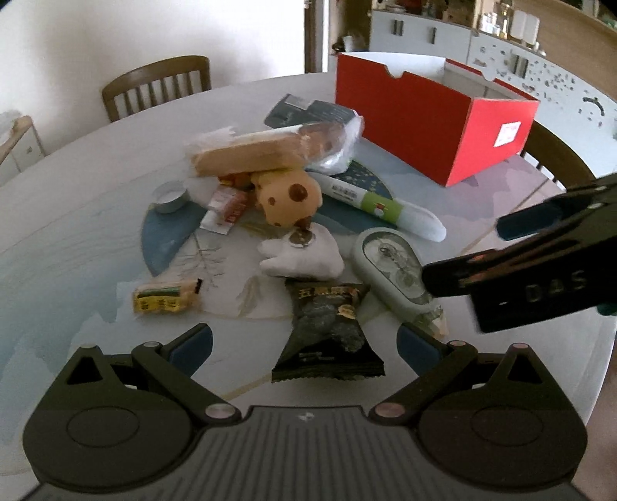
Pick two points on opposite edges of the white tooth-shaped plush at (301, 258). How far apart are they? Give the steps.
Actual size ≈ 5.5 cm
Opposite edges: (264, 272), (337, 245)
Size in pixels = √((337 − 264)² + (272 − 245)²) = 78 px
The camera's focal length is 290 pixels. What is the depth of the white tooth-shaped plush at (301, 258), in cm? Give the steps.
Distance from the camera = focal length × actual size ÷ size in pixels = 290 × 5.5 ÷ 78 = 20.4 cm
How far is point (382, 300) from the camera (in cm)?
20.0
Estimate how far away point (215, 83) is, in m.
1.073
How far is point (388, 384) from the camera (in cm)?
16.1
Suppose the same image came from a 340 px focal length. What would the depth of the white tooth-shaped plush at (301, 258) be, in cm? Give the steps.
Distance from the camera = focal length × actual size ÷ size in pixels = 340 × 5.5 ÷ 78 = 24.0 cm
